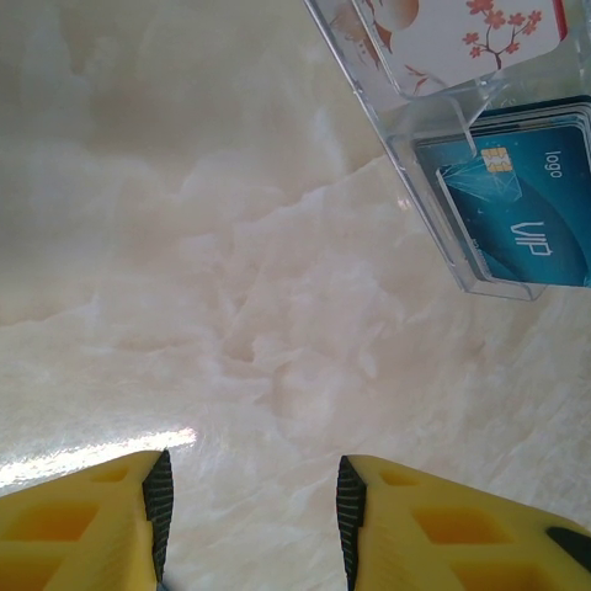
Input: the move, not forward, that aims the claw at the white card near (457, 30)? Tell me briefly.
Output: 5.7cm to the right and 8.1cm up.
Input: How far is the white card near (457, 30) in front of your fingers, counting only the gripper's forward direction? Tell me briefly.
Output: Approx. 8.7cm.
